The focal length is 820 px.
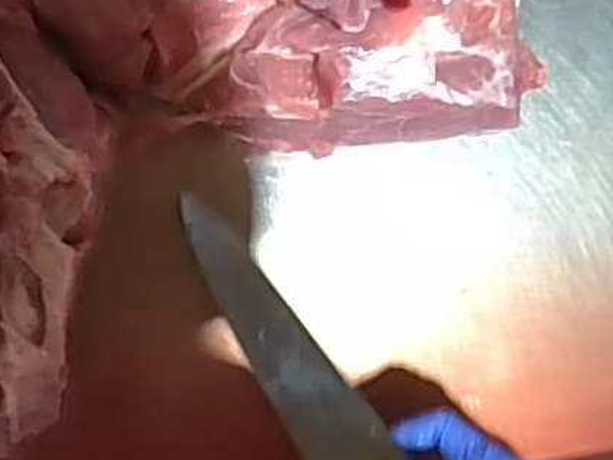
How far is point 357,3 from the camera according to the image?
43.5cm

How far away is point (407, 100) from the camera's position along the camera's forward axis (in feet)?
1.508

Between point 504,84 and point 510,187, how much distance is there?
0.077 metres

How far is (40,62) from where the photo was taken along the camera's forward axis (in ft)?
1.380

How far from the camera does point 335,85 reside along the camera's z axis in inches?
17.64

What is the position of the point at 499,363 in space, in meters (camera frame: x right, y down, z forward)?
(0.125, 0.087, 0.550)

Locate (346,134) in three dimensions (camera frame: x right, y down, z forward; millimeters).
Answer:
(23, -58, 495)

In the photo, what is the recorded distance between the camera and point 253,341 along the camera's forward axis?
0.472 meters

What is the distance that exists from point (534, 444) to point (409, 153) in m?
0.206

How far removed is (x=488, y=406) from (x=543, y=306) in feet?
0.246

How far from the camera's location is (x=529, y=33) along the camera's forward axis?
554mm

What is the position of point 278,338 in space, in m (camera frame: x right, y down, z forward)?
(-0.017, 0.062, 0.471)

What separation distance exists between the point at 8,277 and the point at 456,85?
270mm

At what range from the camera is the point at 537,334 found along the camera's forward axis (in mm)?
554

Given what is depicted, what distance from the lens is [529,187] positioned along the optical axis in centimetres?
55.1

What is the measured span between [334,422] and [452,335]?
0.414 ft

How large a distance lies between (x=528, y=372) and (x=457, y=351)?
0.159ft

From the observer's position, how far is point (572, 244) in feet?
1.834
